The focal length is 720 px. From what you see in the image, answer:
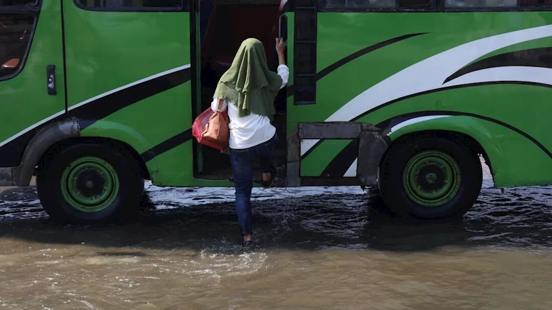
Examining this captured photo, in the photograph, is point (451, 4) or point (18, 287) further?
point (451, 4)

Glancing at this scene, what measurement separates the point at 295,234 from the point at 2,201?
3.40m

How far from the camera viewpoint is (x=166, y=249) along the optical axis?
6115 mm

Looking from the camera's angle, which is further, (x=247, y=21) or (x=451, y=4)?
(x=247, y=21)

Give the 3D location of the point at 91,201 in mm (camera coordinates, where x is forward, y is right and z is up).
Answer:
(6726, -1718, -438)

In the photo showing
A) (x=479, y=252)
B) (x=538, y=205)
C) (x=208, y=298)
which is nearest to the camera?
(x=208, y=298)

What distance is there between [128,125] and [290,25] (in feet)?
5.57

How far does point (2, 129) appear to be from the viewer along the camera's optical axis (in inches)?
252

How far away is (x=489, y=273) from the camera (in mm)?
5438

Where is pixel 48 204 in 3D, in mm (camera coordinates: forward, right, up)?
(6682, -2110, -461)

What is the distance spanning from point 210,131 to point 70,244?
63.0 inches

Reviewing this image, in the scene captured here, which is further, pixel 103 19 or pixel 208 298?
pixel 103 19

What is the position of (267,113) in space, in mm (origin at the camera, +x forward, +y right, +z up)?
(6023, -73, 345)

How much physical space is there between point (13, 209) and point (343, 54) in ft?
12.3

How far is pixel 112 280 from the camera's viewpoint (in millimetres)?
5332

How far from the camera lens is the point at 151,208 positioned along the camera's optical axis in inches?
294

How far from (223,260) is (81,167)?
5.82ft

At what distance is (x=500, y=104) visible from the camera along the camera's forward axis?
6484 millimetres

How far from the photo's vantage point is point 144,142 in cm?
648

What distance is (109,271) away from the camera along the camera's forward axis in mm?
5539

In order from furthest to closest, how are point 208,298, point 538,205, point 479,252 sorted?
point 538,205 → point 479,252 → point 208,298

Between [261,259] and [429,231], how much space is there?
5.63 ft

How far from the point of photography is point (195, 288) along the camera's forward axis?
5.16m
